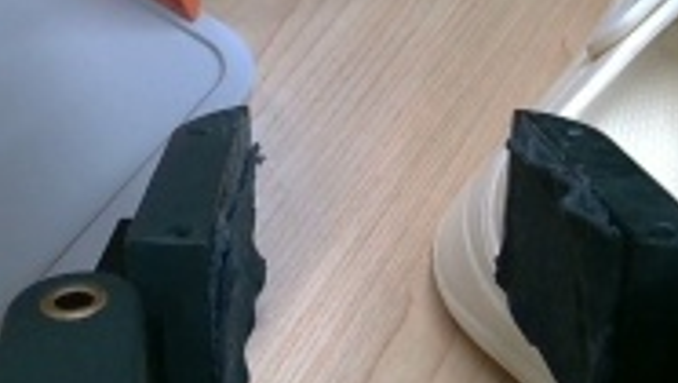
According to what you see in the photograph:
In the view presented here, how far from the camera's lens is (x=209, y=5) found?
274 mm

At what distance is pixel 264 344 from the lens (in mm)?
215

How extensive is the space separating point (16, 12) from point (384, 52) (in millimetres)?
125

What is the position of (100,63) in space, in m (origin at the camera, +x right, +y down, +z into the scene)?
(-0.073, -0.039, 0.236)

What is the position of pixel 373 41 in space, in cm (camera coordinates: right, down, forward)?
(1.2, -5.4, 28.5)

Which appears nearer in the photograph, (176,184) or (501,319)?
(176,184)

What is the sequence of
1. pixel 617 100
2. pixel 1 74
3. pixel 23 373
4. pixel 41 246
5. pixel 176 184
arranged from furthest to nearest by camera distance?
pixel 617 100 → pixel 1 74 → pixel 41 246 → pixel 176 184 → pixel 23 373

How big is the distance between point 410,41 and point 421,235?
80 millimetres

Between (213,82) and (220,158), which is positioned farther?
(213,82)

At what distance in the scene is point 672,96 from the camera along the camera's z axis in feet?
0.879

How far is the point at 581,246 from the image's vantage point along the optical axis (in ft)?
0.273

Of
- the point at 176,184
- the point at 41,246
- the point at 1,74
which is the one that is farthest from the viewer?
the point at 1,74

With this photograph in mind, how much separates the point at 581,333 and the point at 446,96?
20.4 centimetres

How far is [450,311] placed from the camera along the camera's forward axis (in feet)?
0.774

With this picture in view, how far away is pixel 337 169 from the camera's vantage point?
25.2 centimetres

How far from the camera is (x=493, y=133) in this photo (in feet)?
0.910

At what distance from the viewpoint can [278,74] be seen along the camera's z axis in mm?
266

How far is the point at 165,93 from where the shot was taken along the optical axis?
23.7cm

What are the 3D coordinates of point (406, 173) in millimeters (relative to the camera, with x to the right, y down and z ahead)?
(21, -6, 258)

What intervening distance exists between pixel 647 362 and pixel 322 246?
6.32 inches

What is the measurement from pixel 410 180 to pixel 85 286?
18.9 centimetres

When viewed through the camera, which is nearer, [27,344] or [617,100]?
[27,344]
